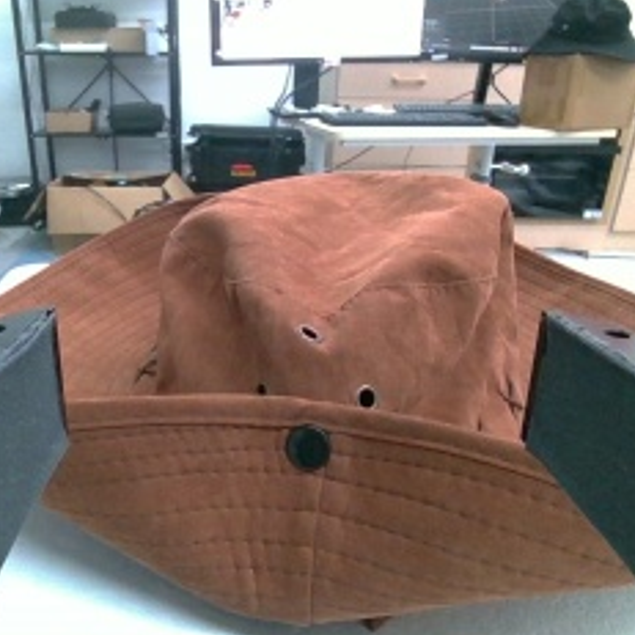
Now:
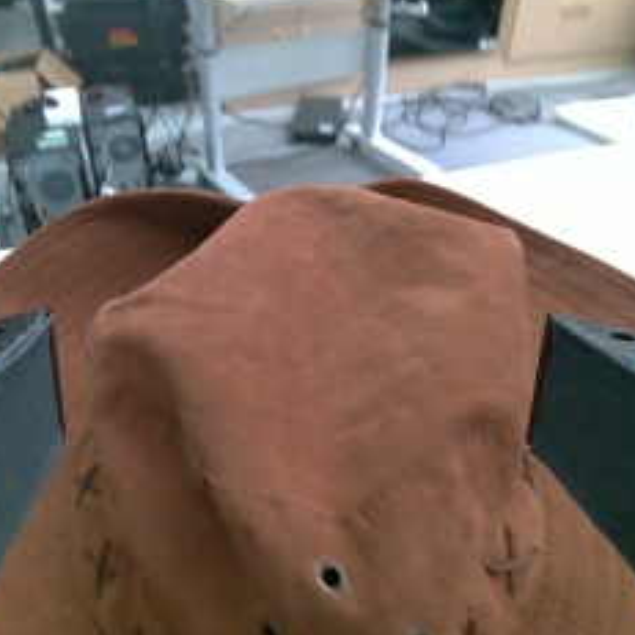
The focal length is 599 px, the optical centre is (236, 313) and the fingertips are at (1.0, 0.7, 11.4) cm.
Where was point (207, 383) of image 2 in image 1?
[248, 232]
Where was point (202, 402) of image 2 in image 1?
[241, 241]
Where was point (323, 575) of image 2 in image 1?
[304, 331]
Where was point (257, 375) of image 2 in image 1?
[285, 239]
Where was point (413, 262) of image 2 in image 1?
[419, 201]
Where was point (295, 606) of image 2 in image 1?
[280, 342]
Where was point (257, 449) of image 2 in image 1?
[275, 266]
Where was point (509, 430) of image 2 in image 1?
[467, 288]
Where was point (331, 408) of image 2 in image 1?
[335, 271]
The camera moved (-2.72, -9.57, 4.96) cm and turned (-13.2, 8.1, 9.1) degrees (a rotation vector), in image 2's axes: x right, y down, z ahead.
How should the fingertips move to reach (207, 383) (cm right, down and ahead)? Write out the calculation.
In image 1: (248, 232)
Lens distortion: small
Without the rotation = (248, 232) rotated by (13.2, -8.1, -9.1) degrees = (136, 89)
Shift in y = 89 - 383 = -294 px
Pixels from centre = 89 - 313 = -224 px
Depth = (focal length · move down - pixels from centre · move ahead) / shift = (599 · (-9.57) - (-224) · 4.96) / (-294) = (-5732.43 - (-1111.04)) / (-294) = -4621.39 / (-294) = 15.7 cm
Right of the camera = (x - centre x) · depth / focal length = (207 - 236) · 15.7 / 599 = -0.8 cm
Down from the camera = (y - centre y) · depth / focal length = (383 - 313) · 15.7 / 599 = 1.8 cm
Offset = (right, down, depth) - fingertips = (-0.8, 1.8, 15.7) - (1.0, 0.7, 11.4) = (-1.8, 1.1, 4.3) cm
Between the fingers? no
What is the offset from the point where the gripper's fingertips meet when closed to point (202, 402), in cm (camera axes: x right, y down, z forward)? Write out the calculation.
In image 1: (241, 241)
Lens distortion: small
Without the rotation = (241, 241) rotated by (13.2, -8.1, -9.1) degrees = (130, 100)
Shift in y = 100 - 402 = -302 px
Pixels from centre = 100 - 313 = -213 px
Depth = (focal length · move down - pixels from centre · move ahead) / shift = (599 · (-9.57) - (-213) · 4.96) / (-302) = (-5732.43 - (-1056.48)) / (-302) = -4675.95 / (-302) = 15.5 cm
Right of the camera = (x - centre x) · depth / focal length = (202 - 236) · 15.5 / 599 = -0.9 cm
Down from the camera = (y - centre y) · depth / focal length = (402 - 313) · 15.5 / 599 = 2.3 cm
Offset = (right, down, depth) - fingertips = (-0.9, 2.3, 15.5) - (1.0, 0.7, 11.4) = (-1.9, 1.6, 4.1) cm
Between the fingers? no
